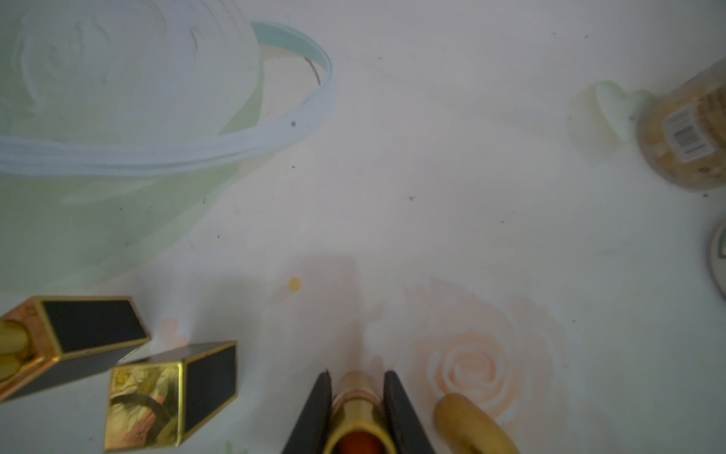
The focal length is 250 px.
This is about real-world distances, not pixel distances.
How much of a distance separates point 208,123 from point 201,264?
0.071 meters

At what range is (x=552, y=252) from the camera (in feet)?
0.408

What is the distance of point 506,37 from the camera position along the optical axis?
0.486ft

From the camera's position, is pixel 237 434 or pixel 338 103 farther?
pixel 338 103

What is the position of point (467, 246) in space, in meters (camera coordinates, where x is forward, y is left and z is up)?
(0.125, -0.055, -0.004)

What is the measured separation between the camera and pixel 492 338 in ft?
0.383

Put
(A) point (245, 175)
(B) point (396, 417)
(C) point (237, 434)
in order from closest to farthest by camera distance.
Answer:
(B) point (396, 417)
(C) point (237, 434)
(A) point (245, 175)

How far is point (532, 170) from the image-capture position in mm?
133

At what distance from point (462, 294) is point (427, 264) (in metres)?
0.021

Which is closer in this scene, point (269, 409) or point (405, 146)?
point (269, 409)

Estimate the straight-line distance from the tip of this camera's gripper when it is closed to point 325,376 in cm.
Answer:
1.4

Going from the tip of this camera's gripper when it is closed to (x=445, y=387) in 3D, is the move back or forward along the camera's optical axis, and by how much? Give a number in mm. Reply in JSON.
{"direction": "forward", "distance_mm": 17}

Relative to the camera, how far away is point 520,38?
0.148 m

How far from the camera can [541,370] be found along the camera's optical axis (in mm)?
114

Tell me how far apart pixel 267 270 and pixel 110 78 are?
136 mm

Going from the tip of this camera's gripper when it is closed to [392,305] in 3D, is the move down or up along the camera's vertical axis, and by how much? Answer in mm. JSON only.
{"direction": "up", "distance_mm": 21}

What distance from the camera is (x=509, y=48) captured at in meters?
0.147

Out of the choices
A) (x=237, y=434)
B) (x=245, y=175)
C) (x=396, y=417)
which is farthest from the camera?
(x=245, y=175)

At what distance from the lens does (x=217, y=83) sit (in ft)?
0.462

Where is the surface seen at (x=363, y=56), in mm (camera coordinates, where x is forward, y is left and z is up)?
(145, -4, 96)

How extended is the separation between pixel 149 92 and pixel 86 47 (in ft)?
0.158

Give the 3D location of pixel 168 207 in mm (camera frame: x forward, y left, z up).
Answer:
(127, 94, 14)

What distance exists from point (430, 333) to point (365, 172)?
80mm

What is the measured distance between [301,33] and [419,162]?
0.326 ft

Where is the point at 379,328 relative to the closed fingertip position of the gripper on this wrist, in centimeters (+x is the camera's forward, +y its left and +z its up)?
(2.2, -1.0, 1.1)

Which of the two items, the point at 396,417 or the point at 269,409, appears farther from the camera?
the point at 269,409

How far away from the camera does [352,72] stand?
14.3cm
